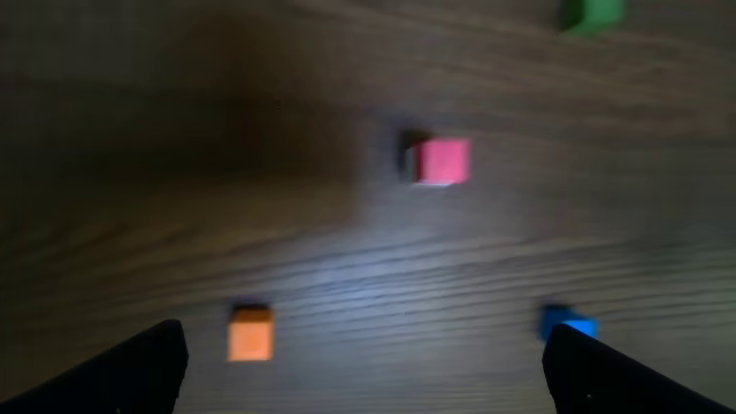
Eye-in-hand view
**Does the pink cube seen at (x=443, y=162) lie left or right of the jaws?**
right

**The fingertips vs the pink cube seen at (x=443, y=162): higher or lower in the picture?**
lower

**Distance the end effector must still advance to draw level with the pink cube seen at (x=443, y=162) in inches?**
6.3 inches

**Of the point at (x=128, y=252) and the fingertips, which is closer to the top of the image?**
the point at (x=128, y=252)

